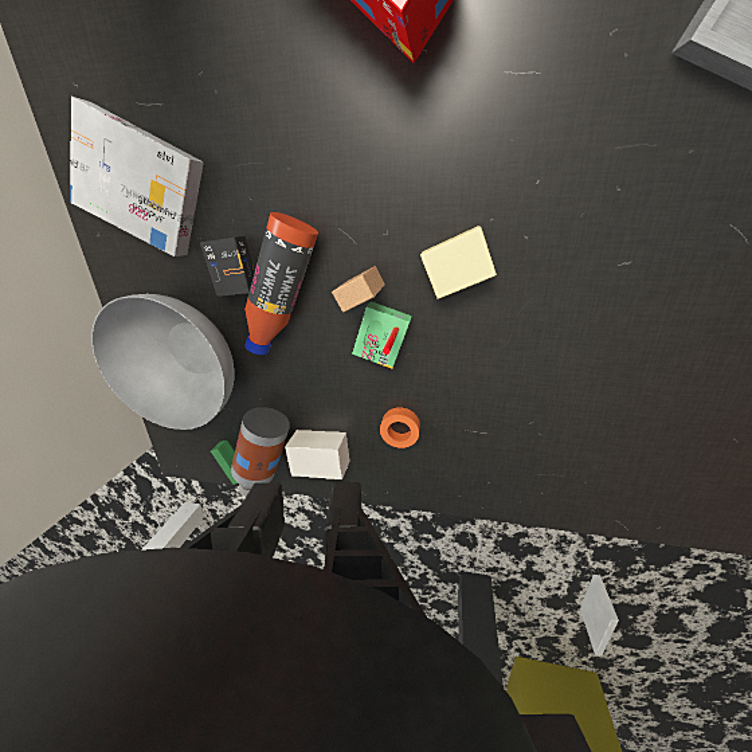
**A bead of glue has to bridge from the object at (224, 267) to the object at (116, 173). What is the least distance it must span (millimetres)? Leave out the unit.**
27

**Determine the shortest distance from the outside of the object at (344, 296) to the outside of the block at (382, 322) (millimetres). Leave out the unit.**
10

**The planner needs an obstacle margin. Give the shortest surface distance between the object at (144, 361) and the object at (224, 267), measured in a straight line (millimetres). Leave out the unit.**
28

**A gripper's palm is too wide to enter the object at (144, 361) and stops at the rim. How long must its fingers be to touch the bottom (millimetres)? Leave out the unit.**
67

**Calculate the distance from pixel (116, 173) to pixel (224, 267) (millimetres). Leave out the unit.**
149

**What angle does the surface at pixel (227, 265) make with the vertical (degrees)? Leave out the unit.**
90

